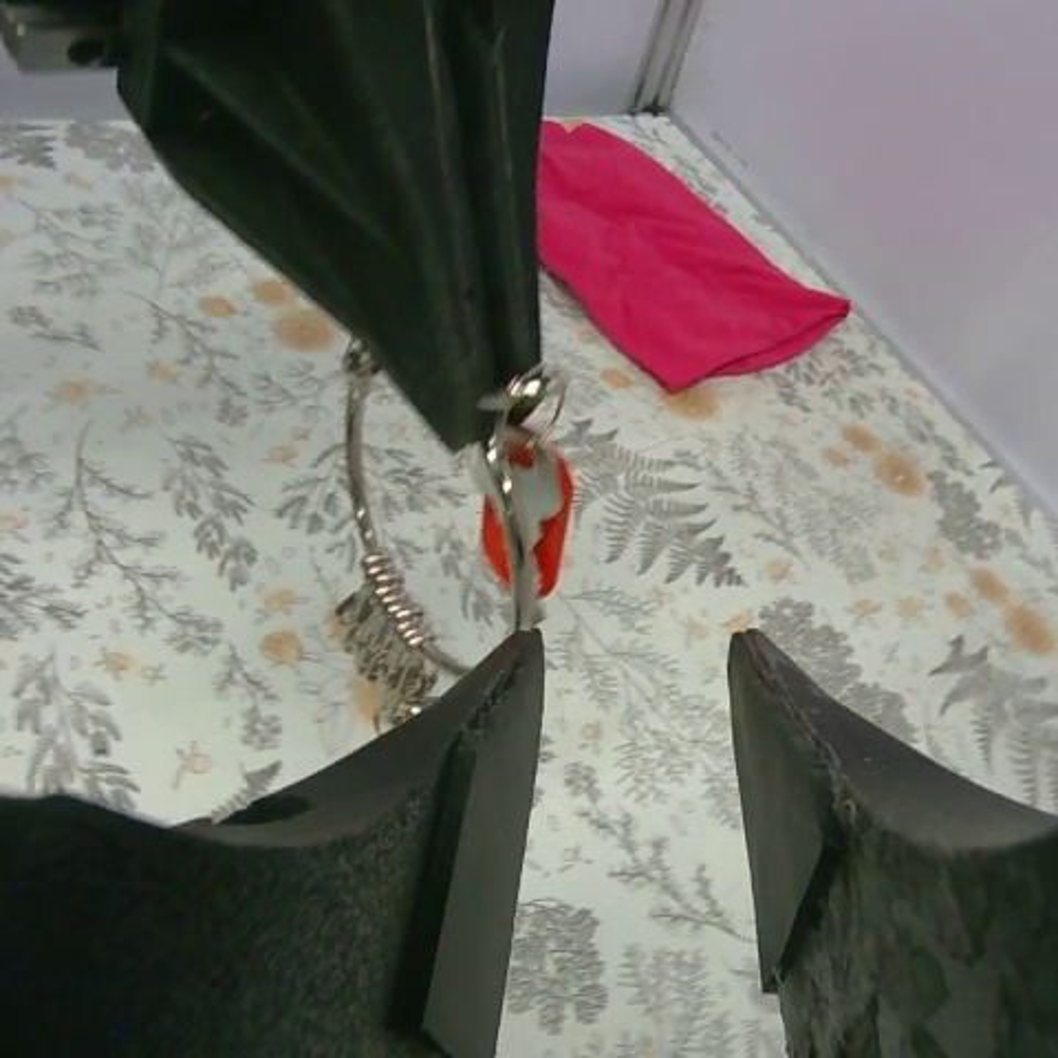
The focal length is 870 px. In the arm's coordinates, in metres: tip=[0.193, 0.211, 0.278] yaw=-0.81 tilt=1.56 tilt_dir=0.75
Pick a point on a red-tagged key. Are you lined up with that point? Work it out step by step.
Red-tagged key: at (554, 519)
Where the gripper would land if lowered straight down: (450, 989)
Offset right in the picture ≈ -0.014 m (measured in the arm's xy plane; from this camera angle, the point appears right of the landing spot)
Offset up in the picture ≈ 0.036 m
Picture right, in the arm's axes = (cos(yaw), sin(yaw)) = (cos(-0.81), sin(-0.81)) = (0.689, -0.724)
Picture up, in the arm's axes = (-sin(yaw), cos(yaw)) = (0.724, 0.689)
Move = offset right * picture right + offset up * picture up = -0.014 * (0.689, -0.724) + 0.036 * (0.724, 0.689) = (0.016, 0.035) m
New position = tip + move = (0.193, 0.211) + (0.016, 0.035) = (0.209, 0.246) m
Distance to move = sqrt(0.016^2 + 0.035^2) = 0.038 m
Lined up (within 0.02 m)? 0.038 >= 0.02, so no
